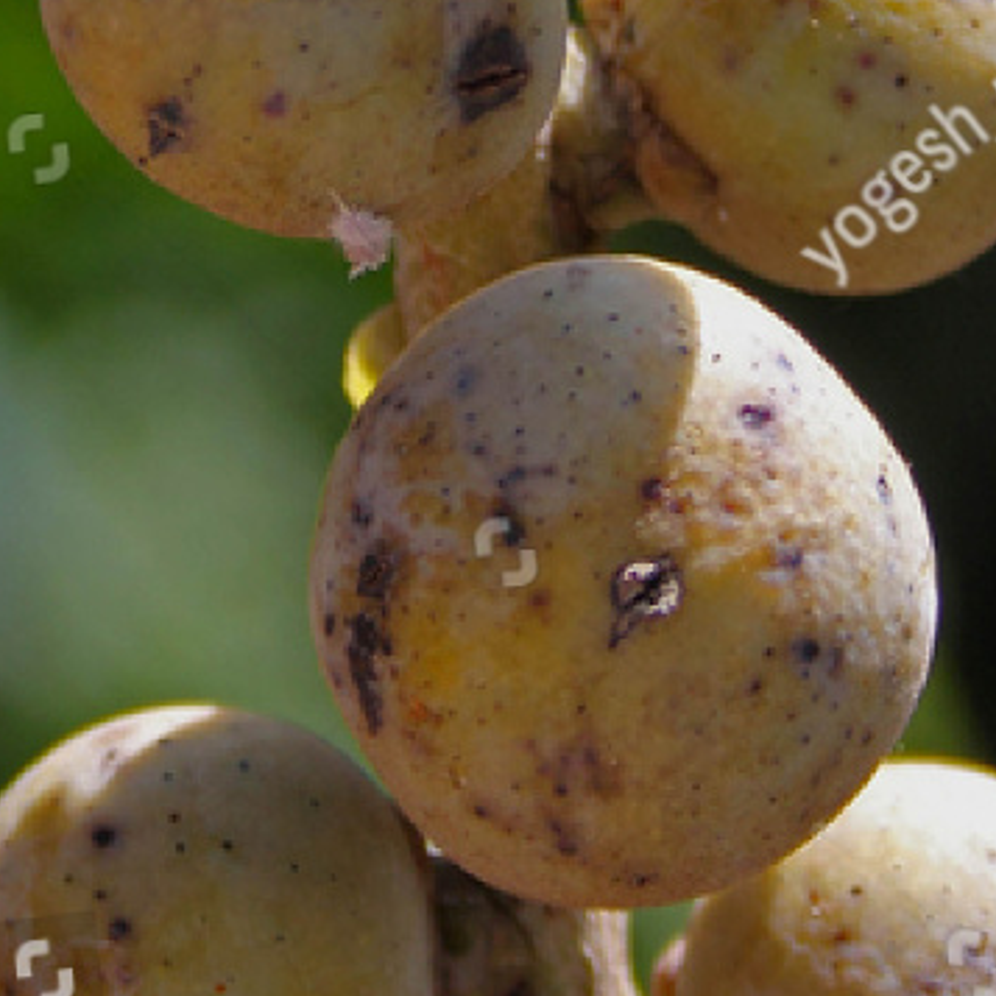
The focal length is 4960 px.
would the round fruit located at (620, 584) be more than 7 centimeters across no
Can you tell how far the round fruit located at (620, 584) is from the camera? 9.3 inches
